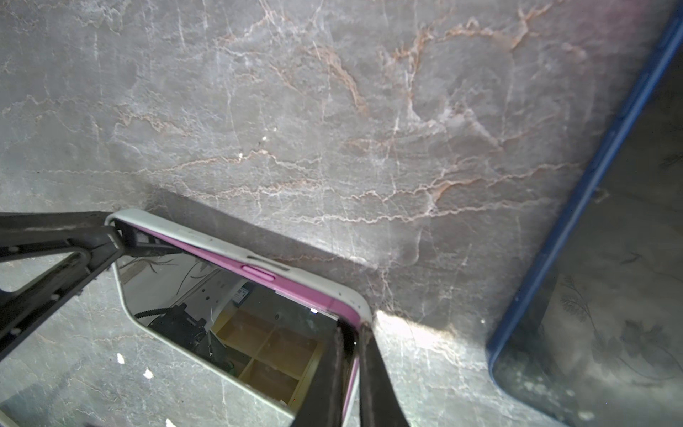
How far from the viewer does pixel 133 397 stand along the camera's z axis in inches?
7.46

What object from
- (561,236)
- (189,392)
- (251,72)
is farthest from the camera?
(189,392)

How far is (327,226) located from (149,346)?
0.167m

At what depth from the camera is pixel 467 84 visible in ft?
0.267

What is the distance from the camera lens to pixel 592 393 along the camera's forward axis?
3.19 inches

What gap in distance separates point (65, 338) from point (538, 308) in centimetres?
33.7

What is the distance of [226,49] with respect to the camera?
10.6 cm

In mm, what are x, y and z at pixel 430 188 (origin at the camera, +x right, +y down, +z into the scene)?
(30, -6, 91)

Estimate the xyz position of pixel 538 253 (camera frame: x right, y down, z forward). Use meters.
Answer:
(0.065, 0.016, 0.084)

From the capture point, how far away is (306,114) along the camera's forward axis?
0.330 ft

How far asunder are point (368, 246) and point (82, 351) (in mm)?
269

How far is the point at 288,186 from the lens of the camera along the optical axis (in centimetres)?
11.0

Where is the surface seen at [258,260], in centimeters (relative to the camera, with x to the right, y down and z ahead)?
(-4.2, 2.4, 10.9)

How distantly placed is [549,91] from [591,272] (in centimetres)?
5.4

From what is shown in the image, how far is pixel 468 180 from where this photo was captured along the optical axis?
0.087 metres

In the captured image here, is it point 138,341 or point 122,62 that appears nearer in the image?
point 122,62

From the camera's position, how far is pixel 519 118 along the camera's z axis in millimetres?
79

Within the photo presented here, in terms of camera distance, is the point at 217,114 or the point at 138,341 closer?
the point at 217,114

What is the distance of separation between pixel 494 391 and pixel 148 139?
0.661 feet

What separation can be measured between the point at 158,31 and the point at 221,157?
0.063 metres

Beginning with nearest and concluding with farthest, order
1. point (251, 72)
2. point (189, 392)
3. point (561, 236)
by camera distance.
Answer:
point (561, 236), point (251, 72), point (189, 392)

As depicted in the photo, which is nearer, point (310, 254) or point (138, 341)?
point (310, 254)

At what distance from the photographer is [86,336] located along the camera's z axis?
0.194 m
